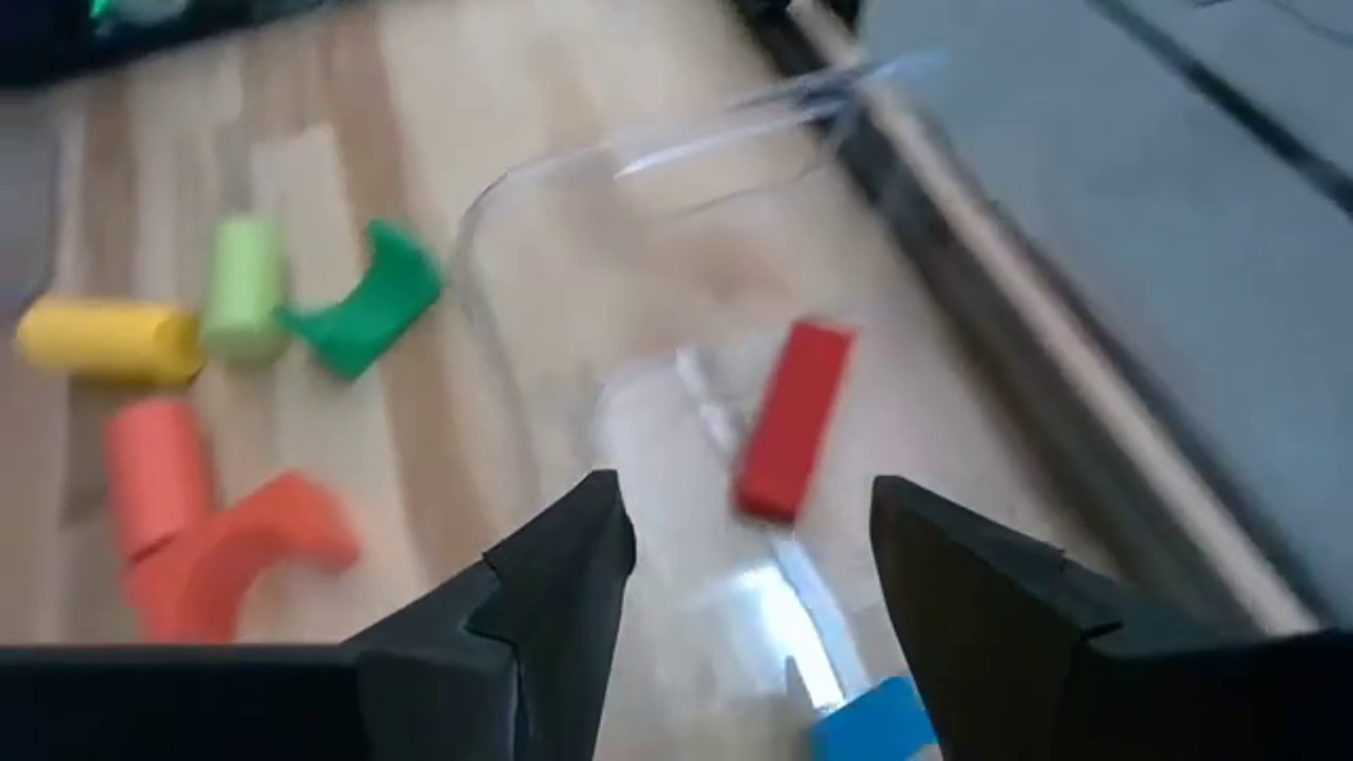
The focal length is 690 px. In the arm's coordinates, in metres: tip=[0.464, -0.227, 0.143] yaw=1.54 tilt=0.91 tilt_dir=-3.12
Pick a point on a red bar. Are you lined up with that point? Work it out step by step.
Red bar: pixel (772, 478)
Where the gripper would land if it went straight down: (743, 661)
Error right in the image ≈ 0.011 m
Error up in the image ≈ 0.056 m
Image right, in the arm's axes = (cos(yaw), sin(yaw)) = (cos(1.54), sin(1.54)) = (0.031, 1.000)
Image up, in the arm's axes = (-sin(yaw), cos(yaw)) = (-1.000, 0.031)
Move = error right · image right + error up · image up = 0.011 · (0.031, 1.000) + 0.056 · (-1.000, 0.031) = (-0.056, 0.013) m
Goal = tip + move = (0.464, -0.227) + (-0.056, 0.013) = (0.408, -0.214) m
Distance to move = √((-0.056)² + 0.013²) = 0.057 m
Lined up (within 0.02 m)? 0.057 ≥ 0.02, so no
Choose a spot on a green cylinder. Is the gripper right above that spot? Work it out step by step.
Green cylinder: pixel (246, 292)
Where the gripper would land if it went straight down: (743, 661)
Error right in the image ≈ -0.199 m
Error up in the image ≈ 0.136 m
Image right, in the arm's axes = (cos(yaw), sin(yaw)) = (cos(1.54), sin(1.54)) = (0.031, 1.000)
Image up, in the arm's axes = (-sin(yaw), cos(yaw)) = (-1.000, 0.031)
Move = error right · image right + error up · image up = -0.199 · (0.031, 1.000) + 0.136 · (-1.000, 0.031) = (-0.142, -0.195) m
Goal = tip + move = (0.464, -0.227) + (-0.142, -0.195) = (0.322, -0.422) m
Distance to move = √((-0.142)² + (-0.195)²) = 0.241 m
Lined up (within 0.02 m)? 0.241 ≥ 0.02, so no
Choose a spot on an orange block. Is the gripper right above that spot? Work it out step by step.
Orange block: pixel (191, 582)
Where the gripper would land if it went straight down: (743, 661)
Error right in the image ≈ -0.181 m
Error up in the image ≈ 0.019 m
Image right, in the arm's axes = (cos(yaw), sin(yaw)) = (cos(1.54), sin(1.54)) = (0.031, 1.000)
Image up, in the arm's axes = (-sin(yaw), cos(yaw)) = (-1.000, 0.031)
Move = error right · image right + error up · image up = -0.181 · (0.031, 1.000) + 0.019 · (-1.000, 0.031) = (-0.025, -0.180) m
Goal = tip + move = (0.464, -0.227) + (-0.025, -0.180) = (0.439, -0.407) m
Distance to move = √((-0.025)² + (-0.180)²) = 0.182 m
Lined up (within 0.02 m)? 0.182 ≥ 0.02, so no
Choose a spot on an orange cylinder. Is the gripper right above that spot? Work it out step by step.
Orange cylinder: pixel (153, 436)
Where the gripper would land if it went straight down: (743, 661)
Error right in the image ≈ -0.220 m
Error up in the image ≈ 0.075 m
Image right, in the arm's axes = (cos(yaw), sin(yaw)) = (cos(1.54), sin(1.54)) = (0.031, 1.000)
Image up, in the arm's axes = (-sin(yaw), cos(yaw)) = (-1.000, 0.031)
Move = error right · image right + error up · image up = -0.220 · (0.031, 1.000) + 0.075 · (-1.000, 0.031) = (-0.082, -0.218) m
Goal = tip + move = (0.464, -0.227) + (-0.082, -0.218) = (0.382, -0.445) m
Distance to move = √((-0.082)² + (-0.218)²) = 0.233 m
Lined up (within 0.02 m)? 0.233 ≥ 0.02, so no
